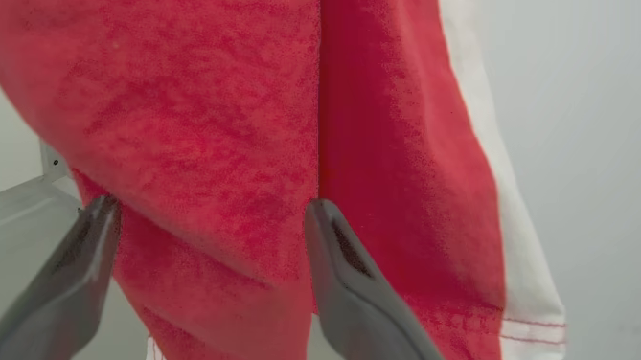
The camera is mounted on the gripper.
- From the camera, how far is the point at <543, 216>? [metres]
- roughly 0.627 m
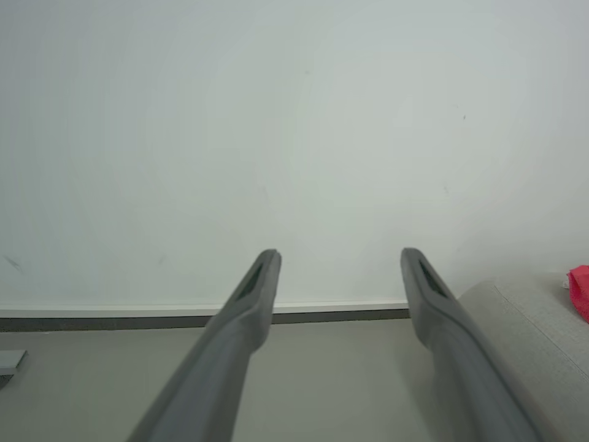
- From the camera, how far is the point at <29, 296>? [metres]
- roughly 0.665 m
